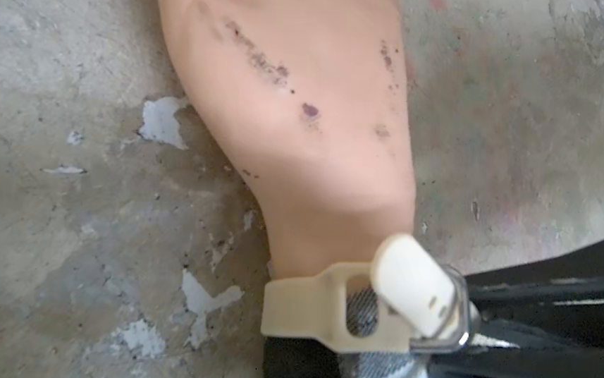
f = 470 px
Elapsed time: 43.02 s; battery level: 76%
<question>Range to point (x=232, y=290)? Use a full sentence.</question>
<answer>From the viewpoint of this photo, point (x=232, y=290) is 16.4 centimeters away.</answer>
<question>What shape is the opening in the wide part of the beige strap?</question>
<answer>It is an elongated opening with rounded ends.</answer>
<question>Let me know the depth of the spot at (x=303, y=310). Use a full sentence.</question>
<answer>The spot at (x=303, y=310) appears at a camera distance of 13.3 centimeters.</answer>
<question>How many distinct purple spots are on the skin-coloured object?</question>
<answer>There is one distinct purple spot.</answer>
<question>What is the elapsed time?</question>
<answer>43.02 s</answer>
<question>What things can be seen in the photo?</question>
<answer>There is a skin-coloured, limb-like object with dark marks, a beige strap with a metal buckle, some dark parts at the lower right, and a worn grey surface with pale patches.</answer>
